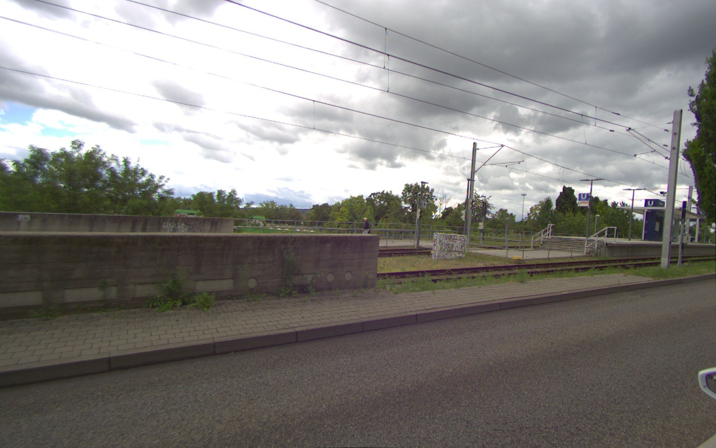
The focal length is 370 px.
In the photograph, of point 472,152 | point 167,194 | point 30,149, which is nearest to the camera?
point 30,149

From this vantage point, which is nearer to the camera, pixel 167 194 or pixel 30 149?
pixel 30 149

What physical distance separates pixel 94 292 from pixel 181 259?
115cm

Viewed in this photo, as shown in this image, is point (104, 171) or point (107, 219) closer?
point (107, 219)

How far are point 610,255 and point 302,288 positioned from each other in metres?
24.2

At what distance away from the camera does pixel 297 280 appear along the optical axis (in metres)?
6.64

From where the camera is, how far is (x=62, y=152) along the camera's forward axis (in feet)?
67.4

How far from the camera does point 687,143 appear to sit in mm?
20704

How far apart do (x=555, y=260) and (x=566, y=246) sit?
714cm

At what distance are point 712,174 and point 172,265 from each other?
25.9m

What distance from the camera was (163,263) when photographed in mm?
5482

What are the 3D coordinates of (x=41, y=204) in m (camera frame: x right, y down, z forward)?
(-16.82, -1.15, 19.35)

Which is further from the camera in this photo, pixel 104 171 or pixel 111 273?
pixel 104 171

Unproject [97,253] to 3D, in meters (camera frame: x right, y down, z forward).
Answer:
(-3.60, 0.35, 5.02)

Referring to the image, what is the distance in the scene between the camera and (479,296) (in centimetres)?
695

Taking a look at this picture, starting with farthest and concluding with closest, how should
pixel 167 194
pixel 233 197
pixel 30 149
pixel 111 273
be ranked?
1. pixel 233 197
2. pixel 167 194
3. pixel 30 149
4. pixel 111 273

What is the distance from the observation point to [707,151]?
2035 cm

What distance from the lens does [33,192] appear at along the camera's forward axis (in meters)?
19.1

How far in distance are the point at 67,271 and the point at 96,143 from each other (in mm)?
20764

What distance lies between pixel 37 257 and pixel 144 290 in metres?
1.29

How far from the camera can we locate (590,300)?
7.62 meters

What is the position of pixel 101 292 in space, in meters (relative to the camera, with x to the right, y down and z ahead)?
(-3.58, 0.87, 5.06)

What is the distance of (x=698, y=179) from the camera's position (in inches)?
804
